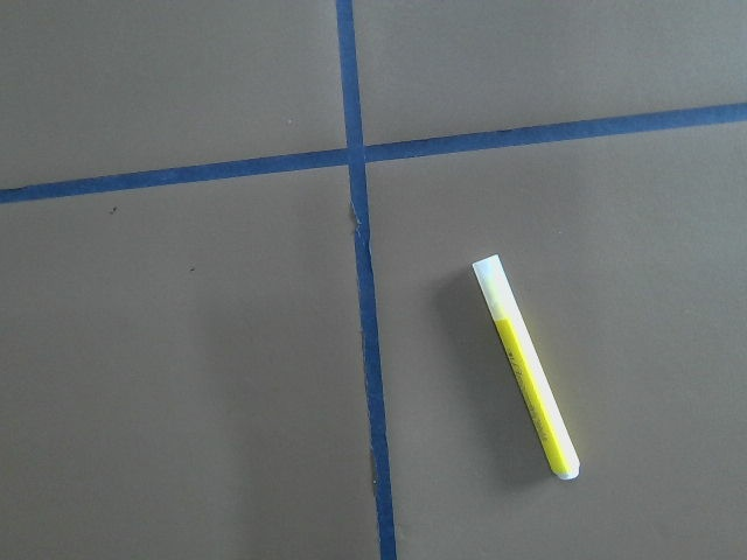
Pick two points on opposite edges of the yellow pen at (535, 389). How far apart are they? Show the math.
Real span ≈ 13.4 cm
Endpoints: (485, 259), (570, 478)
Span in the image = √((570 − 485)² + (478 − 259)²) = 235 px
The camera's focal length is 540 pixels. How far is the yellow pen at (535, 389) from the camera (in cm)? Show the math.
Distance from the camera = focal length × real span / span in the image = 540 × 13.4 / 235 = 30.8 cm
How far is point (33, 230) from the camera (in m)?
0.353
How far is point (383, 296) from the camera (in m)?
0.327
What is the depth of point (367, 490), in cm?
32.9
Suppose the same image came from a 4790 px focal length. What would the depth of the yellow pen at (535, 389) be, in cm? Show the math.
Distance from the camera = focal length × real span / span in the image = 4790 × 13.4 / 235 = 273.1 cm
